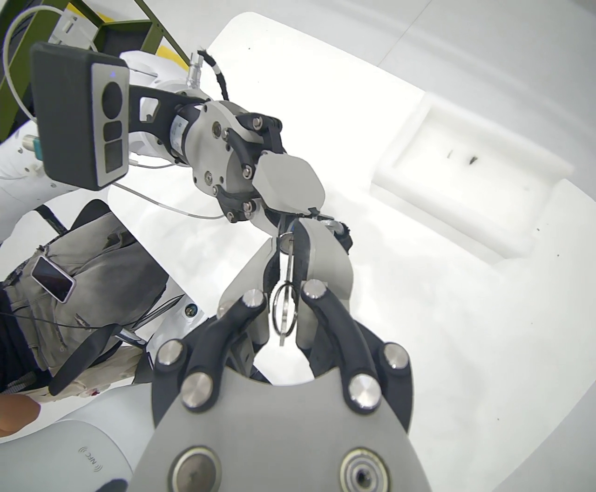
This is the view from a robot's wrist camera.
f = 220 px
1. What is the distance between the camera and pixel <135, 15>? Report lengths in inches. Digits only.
54.6
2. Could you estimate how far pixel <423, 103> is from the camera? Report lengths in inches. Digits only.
13.9
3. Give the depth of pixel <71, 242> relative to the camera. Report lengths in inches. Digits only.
24.4
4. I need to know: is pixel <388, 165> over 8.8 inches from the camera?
yes
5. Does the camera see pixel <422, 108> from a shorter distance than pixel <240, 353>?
no
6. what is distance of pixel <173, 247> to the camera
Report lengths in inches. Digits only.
19.3
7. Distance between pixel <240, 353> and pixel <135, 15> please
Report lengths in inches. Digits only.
90.1
